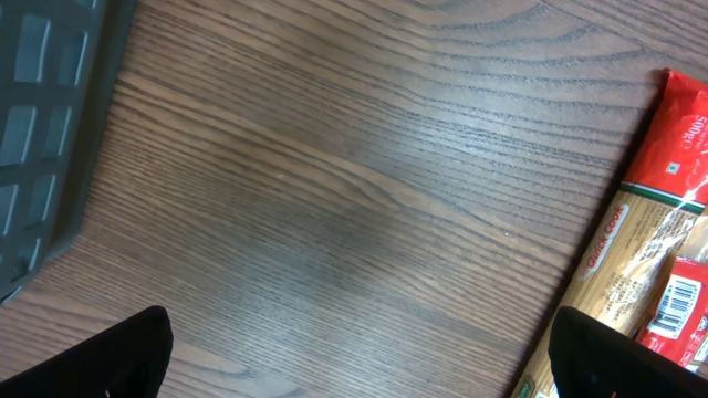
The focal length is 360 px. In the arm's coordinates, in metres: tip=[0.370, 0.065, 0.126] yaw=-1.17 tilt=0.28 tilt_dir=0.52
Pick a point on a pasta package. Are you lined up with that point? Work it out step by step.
Pasta package: at (659, 200)
Where the gripper would land: (361, 216)
Offset right in the image ≈ 0.162 m
Offset up in the image ≈ 0.017 m
Image right, in the arm's axes = (cos(yaw), sin(yaw)) = (cos(-1.17), sin(-1.17)) = (0.390, -0.921)
Image up, in the arm's axes = (-sin(yaw), cos(yaw)) = (0.921, 0.390)
Move = offset right × image right + offset up × image up = 0.162 × (0.390, -0.921) + 0.017 × (0.921, 0.390) = (0.079, -0.143) m
Goal = tip + move = (0.370, 0.065) + (0.079, -0.143) = (0.449, -0.078) m
Length of the move = √(0.079² + (-0.143)²) = 0.163 m
Lined up (within 0.02 m)? 0.163 ≥ 0.02, so no
